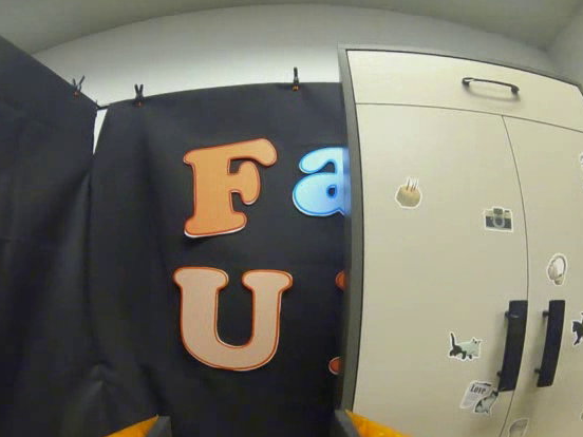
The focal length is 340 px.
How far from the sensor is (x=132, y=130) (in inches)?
41.50

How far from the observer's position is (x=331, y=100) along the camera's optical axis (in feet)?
3.520

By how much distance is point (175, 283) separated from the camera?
0.946m

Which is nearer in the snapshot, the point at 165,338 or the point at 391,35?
the point at 165,338

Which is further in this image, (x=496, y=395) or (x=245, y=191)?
(x=245, y=191)

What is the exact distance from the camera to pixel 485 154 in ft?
1.540

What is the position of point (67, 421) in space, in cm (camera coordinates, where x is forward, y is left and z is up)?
(60.0, 59.8, -60.8)

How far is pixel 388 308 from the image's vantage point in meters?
0.447

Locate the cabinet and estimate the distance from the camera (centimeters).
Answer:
(451, 282), 44.1 centimeters

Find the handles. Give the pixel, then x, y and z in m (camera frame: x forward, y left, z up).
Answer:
(514, 345), at (0.374, -0.328, -0.186)

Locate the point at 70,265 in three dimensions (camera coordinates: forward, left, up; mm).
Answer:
(806, 628, -134)

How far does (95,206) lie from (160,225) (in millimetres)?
235

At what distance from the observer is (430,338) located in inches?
16.89

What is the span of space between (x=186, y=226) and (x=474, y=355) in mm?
848

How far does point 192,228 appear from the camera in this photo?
980mm

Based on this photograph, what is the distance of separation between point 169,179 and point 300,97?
531 mm

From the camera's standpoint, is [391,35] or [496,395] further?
[391,35]

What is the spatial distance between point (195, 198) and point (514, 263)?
2.819 ft

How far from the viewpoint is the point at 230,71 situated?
1490mm
